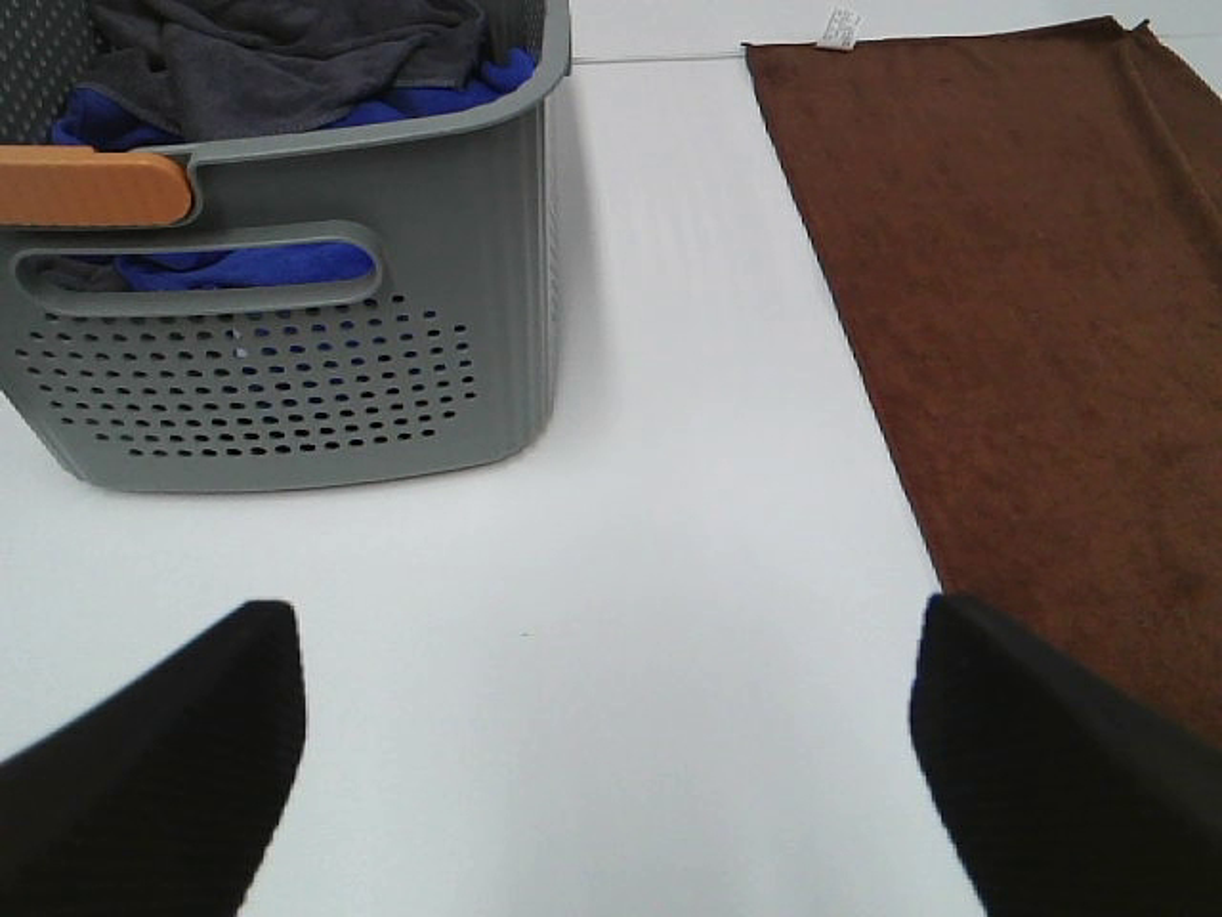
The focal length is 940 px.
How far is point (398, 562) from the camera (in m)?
0.41
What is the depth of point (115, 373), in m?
0.36
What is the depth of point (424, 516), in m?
0.43
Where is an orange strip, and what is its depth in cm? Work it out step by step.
Position in the image: (94, 188)
Edge pixels: (96, 151), (96, 226)
Size in the image = 226 − 151 = 75 px
True size ≈ 2.4 cm
Distance from the camera = focal length × true size / size in the image = 940 × 2.4 / 75 = 30.1 cm
